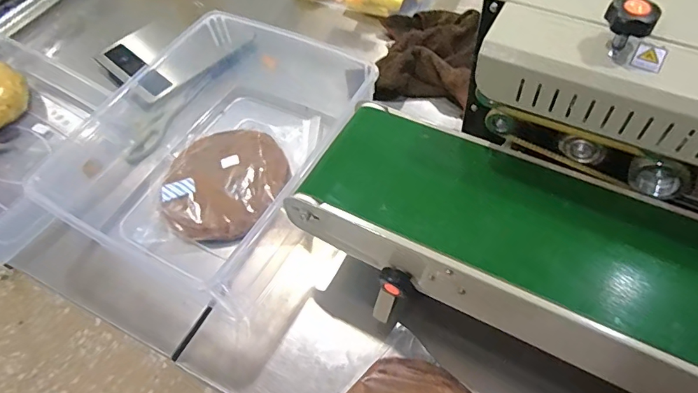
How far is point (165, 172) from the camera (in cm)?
67.1

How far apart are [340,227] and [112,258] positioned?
1.102ft

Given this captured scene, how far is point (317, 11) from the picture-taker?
88.0 centimetres

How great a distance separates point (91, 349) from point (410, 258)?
1.201m

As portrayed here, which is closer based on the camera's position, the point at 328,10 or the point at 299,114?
the point at 299,114

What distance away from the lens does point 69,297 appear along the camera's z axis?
58.3cm

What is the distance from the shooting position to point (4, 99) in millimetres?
745

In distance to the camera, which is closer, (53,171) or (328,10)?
(53,171)

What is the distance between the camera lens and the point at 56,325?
134.5 centimetres

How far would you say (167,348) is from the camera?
0.530 m

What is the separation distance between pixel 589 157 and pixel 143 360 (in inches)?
49.26

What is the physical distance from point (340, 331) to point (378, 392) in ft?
0.287

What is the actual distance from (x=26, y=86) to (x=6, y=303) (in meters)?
0.932

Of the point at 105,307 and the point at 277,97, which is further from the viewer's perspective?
the point at 277,97

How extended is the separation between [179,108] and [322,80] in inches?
9.20

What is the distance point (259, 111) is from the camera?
2.393 feet

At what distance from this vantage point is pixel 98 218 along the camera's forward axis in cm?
64.3

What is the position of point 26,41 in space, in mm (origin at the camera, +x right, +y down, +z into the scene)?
(-608, -290, 903)

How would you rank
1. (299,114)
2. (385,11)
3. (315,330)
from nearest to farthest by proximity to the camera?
(315,330) < (299,114) < (385,11)

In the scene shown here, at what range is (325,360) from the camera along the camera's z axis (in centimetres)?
51.0

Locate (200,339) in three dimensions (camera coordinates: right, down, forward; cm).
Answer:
(-17.3, 16.8, 53.4)

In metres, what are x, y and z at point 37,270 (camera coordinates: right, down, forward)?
(-0.398, 0.096, 0.596)

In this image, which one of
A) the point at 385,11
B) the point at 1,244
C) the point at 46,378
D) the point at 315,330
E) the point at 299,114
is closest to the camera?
the point at 315,330
